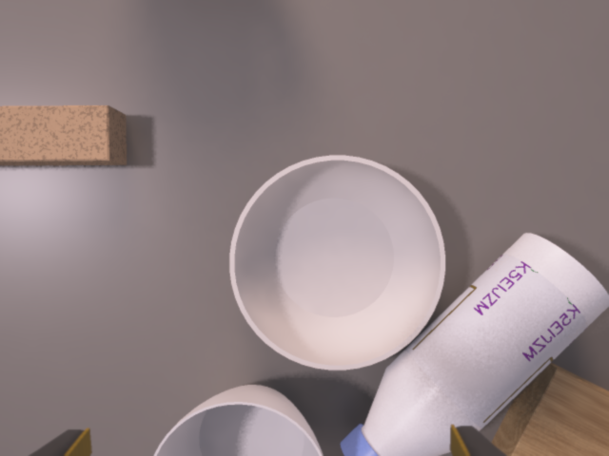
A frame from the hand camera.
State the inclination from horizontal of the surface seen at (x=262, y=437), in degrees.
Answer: 0 degrees
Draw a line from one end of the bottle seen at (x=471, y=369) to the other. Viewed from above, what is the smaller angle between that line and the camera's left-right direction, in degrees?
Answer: 45 degrees
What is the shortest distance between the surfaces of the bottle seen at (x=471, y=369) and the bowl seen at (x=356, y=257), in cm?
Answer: 0.5 centimetres
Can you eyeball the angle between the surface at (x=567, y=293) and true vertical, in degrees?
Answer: 85 degrees
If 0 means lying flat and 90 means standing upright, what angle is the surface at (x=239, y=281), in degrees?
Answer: 80 degrees
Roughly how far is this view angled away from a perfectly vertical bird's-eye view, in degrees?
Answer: 2 degrees
